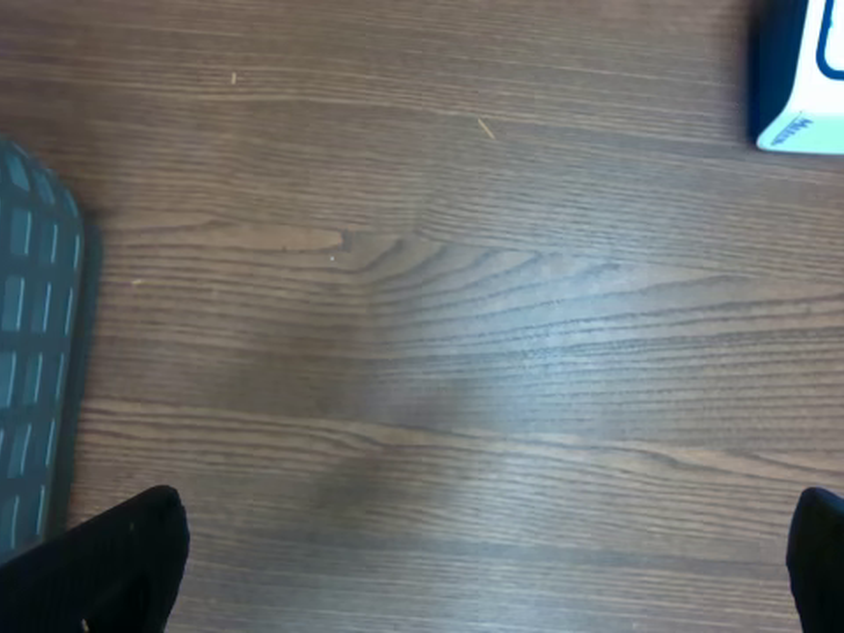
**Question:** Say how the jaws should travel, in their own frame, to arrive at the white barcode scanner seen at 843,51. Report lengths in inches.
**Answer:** Right 8.7 inches; up 2.6 inches; forward 12.3 inches

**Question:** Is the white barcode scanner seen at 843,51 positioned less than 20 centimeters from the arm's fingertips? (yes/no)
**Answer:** No

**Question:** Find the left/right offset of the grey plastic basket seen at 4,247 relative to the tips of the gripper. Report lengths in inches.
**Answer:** Left 9.0 inches

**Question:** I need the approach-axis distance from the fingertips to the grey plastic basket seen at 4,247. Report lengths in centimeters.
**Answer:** 18.8 centimeters

